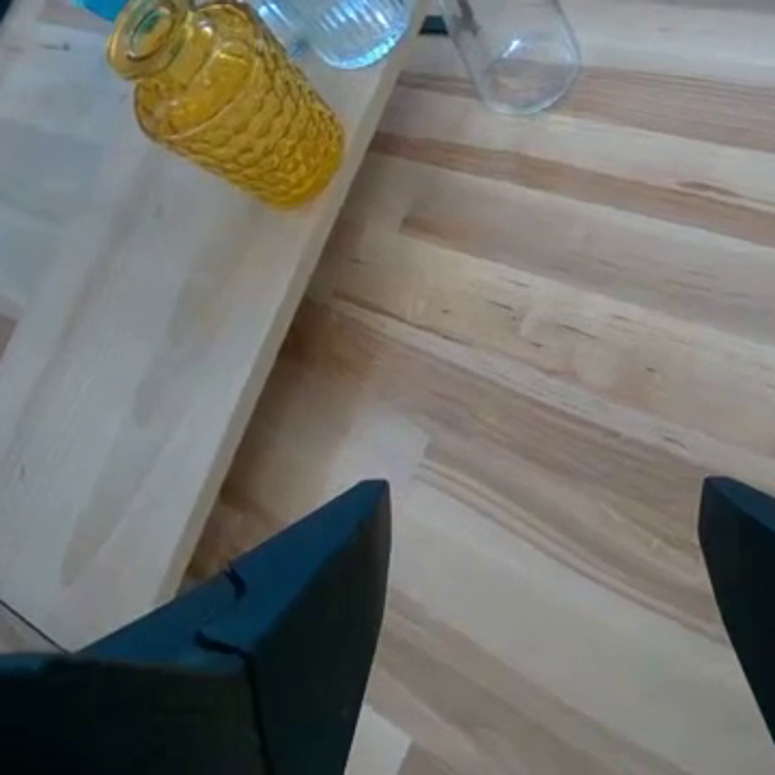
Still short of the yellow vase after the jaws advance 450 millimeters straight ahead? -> no
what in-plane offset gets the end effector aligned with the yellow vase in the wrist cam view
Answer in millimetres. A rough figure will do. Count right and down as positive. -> [-122, -63]
